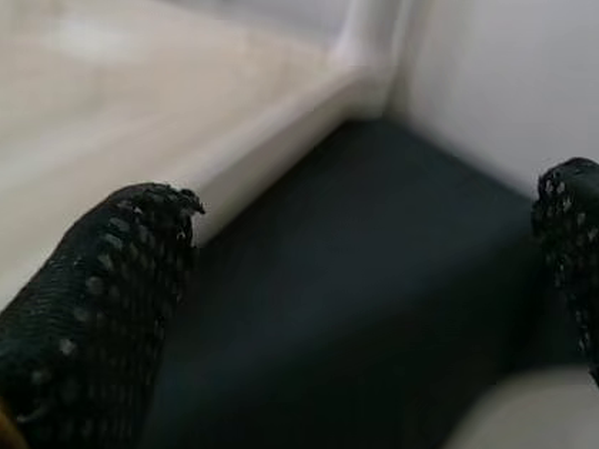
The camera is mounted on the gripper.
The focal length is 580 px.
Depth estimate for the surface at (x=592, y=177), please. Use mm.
85 millimeters
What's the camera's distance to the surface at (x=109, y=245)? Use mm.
75 millimeters
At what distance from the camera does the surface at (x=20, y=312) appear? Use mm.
66 millimeters
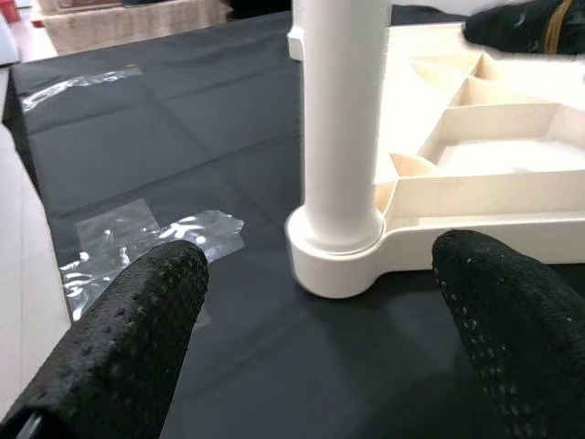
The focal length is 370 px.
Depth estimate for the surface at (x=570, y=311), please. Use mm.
62 millimeters
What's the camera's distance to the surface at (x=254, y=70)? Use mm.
504 millimeters
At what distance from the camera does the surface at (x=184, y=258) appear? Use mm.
88 millimeters
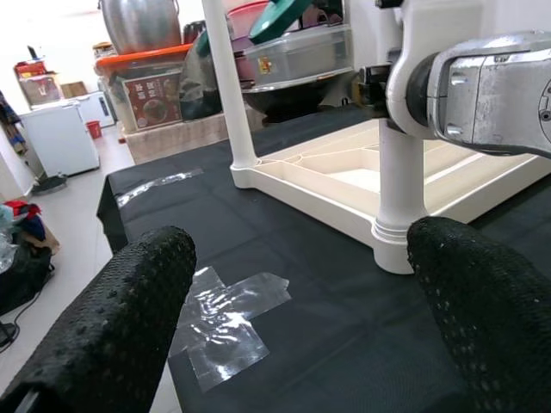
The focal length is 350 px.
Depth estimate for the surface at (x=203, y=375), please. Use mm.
246 millimeters
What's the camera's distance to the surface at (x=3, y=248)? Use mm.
1673 millimeters
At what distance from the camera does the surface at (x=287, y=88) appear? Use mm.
1100 millimeters
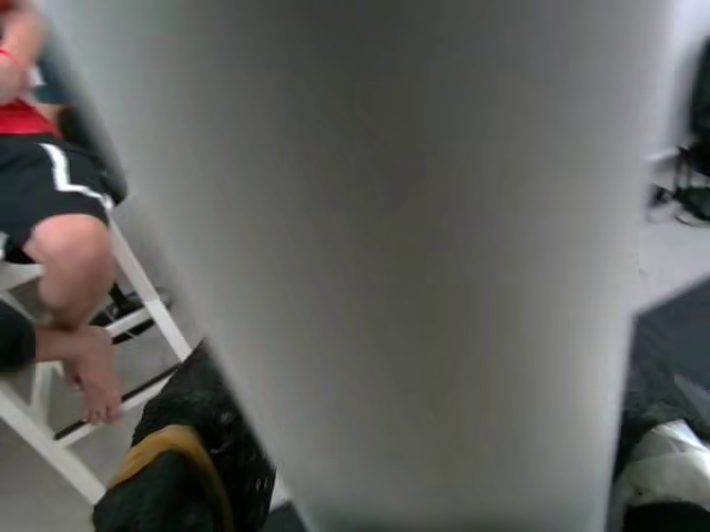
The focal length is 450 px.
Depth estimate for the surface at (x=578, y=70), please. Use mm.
66 millimeters
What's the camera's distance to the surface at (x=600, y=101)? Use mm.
67 millimeters
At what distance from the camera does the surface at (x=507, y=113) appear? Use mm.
62 millimeters
